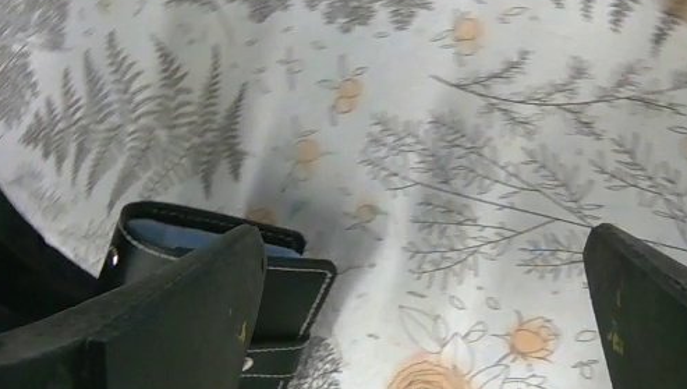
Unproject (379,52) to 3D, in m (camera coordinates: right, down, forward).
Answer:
(0.017, -0.065, 0.274)

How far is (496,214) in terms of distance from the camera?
24.9 cm

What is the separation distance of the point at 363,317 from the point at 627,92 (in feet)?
0.492

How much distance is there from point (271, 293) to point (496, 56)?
0.438 feet

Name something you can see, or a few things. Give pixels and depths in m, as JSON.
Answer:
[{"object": "wallet", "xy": [291, 303], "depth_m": 0.234}]

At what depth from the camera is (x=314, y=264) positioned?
22.9 centimetres

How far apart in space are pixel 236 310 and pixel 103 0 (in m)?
0.278

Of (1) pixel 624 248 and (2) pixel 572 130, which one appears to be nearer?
(1) pixel 624 248

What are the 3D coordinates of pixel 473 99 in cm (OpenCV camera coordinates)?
(5.6, -4.1, 25.4)

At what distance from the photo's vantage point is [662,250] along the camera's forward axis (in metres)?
0.219

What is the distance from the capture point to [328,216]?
286 mm

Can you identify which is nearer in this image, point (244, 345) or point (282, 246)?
point (244, 345)

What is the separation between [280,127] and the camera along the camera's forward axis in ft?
0.978

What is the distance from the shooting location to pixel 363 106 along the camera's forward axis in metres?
0.278

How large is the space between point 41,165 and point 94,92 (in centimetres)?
5.5

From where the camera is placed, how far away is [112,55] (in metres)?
0.348

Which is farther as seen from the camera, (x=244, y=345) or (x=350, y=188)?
(x=350, y=188)

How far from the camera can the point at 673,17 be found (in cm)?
21.7
